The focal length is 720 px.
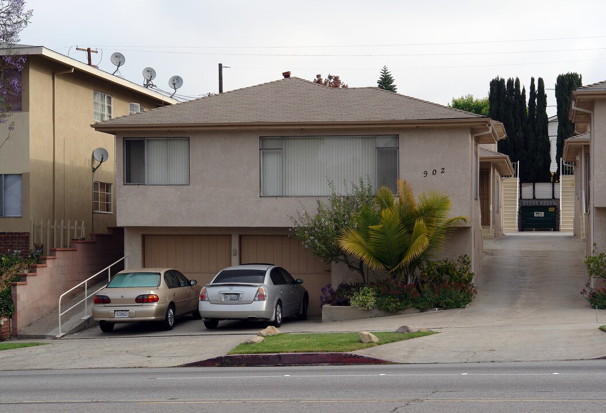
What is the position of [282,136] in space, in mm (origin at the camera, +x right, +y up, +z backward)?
(-562, 1940, -19953)

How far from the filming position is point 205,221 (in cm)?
2011

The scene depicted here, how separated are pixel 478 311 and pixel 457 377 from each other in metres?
6.96

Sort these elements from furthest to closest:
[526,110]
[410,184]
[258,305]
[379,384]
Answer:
1. [526,110]
2. [410,184]
3. [258,305]
4. [379,384]

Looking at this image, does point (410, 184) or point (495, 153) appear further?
point (495, 153)

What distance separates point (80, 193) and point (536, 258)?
15.0 meters

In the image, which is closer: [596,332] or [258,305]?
[596,332]

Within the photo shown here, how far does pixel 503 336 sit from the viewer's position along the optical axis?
13.4 meters

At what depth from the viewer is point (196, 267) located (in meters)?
21.0

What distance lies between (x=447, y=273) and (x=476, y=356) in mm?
6417

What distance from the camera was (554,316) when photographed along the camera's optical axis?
1566 cm

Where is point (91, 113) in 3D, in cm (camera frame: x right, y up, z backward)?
(-731, 322, -2498)

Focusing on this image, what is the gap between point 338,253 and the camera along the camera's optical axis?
1844cm

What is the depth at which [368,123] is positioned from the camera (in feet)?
62.5

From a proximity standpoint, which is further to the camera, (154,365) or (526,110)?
(526,110)

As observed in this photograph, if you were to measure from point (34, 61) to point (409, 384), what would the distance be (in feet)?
54.9

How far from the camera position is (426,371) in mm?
10812

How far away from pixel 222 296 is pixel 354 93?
329 inches

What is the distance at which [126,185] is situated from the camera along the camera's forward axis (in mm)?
20406

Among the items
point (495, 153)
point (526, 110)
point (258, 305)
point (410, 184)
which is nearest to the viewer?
point (258, 305)

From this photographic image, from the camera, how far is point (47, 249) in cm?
2167

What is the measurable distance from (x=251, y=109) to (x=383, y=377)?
1177cm

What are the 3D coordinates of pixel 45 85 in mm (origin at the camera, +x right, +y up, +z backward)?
(-7957, 3735, -22359)
